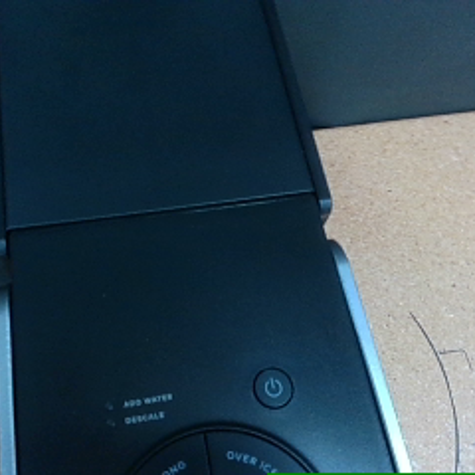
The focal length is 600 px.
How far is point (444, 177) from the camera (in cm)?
58.5
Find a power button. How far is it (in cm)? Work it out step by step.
Position in the image: (272, 382)
Edge pixels: (259, 374), (288, 403)
Apparent size = sqrt((288 - 259)^2 + (403 - 374)^2) = 41 px
True size ≈ 1.2 cm
Depth = focal length * true size / apparent size = 600 * 1.2 / 41 = 17.6 cm
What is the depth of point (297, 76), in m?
0.515
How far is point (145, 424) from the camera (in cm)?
18.1
